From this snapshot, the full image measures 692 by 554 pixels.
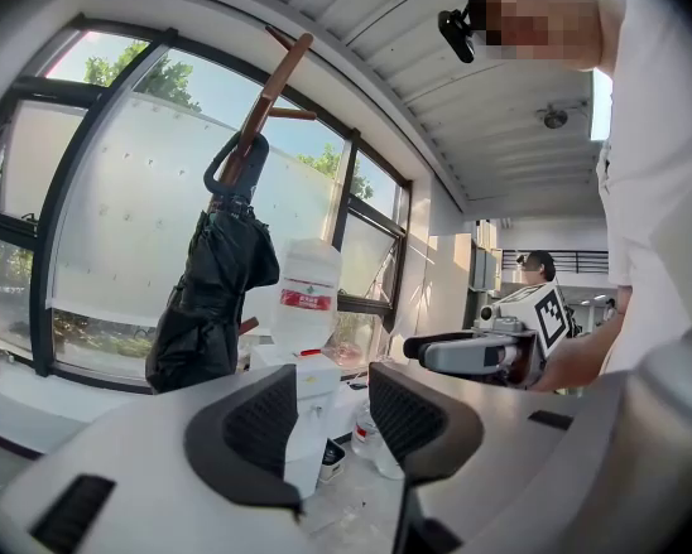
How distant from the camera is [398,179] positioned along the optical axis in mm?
1977

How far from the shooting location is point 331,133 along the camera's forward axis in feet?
4.615

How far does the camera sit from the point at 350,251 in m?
1.559

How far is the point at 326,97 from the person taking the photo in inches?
44.74

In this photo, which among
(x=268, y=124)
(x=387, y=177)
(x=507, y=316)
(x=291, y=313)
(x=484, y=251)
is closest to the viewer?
(x=507, y=316)

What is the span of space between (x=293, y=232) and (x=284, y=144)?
656mm

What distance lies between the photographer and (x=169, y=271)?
30.00 inches

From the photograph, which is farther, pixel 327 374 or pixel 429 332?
pixel 429 332

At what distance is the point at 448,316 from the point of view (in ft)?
4.760

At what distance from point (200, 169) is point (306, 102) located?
3.280 ft

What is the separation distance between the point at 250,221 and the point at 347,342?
5.702 feet

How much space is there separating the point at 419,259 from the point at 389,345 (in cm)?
88.7

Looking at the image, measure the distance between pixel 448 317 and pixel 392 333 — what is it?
1.910 feet

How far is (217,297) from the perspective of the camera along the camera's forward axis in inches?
6.46

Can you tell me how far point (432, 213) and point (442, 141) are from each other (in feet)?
2.708

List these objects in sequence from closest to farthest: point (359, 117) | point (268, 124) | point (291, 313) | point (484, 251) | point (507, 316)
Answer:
point (507, 316) → point (291, 313) → point (268, 124) → point (359, 117) → point (484, 251)

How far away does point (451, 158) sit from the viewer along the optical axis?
1.878m

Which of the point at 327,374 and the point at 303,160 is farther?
the point at 303,160

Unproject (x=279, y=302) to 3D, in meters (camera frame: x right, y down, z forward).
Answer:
(-0.241, 0.093, 0.667)

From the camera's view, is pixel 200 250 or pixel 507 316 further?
pixel 507 316

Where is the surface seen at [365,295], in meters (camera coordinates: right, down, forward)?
(0.178, 0.172, 1.722)

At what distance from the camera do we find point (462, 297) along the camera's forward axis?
1.393 m

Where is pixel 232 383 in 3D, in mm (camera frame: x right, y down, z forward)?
(-49, 47, 69)
